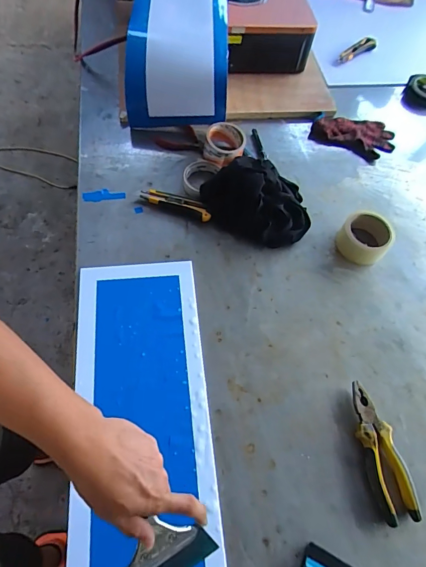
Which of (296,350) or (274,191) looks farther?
(274,191)

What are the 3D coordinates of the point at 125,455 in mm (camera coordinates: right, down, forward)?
(-89, 174, 377)

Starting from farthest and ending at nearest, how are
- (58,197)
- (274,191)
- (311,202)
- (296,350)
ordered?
(58,197) > (311,202) > (274,191) > (296,350)

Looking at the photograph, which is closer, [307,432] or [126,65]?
[307,432]

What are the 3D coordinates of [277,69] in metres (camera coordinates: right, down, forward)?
(0.163, -0.544, 0.951)

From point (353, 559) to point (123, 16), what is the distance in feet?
4.39

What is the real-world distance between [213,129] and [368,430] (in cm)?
64.8

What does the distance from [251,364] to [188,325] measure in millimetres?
124

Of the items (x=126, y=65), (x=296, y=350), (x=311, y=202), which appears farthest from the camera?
(x=126, y=65)

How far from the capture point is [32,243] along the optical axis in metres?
1.55

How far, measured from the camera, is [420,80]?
969 millimetres

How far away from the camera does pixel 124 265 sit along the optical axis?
2.246ft

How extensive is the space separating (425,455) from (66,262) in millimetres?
1382

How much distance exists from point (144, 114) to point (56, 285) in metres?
0.87

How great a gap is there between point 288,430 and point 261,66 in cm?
85.6

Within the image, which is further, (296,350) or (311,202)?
(311,202)

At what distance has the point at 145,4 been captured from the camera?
879 mm

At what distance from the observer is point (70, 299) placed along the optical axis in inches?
56.11

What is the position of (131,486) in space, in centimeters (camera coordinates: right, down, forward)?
(-8.1, 20.3, 37.2)

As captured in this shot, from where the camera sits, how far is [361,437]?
0.56 meters

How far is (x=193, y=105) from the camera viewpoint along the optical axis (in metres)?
0.83

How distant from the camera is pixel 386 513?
0.52m

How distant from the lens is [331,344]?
0.64 m
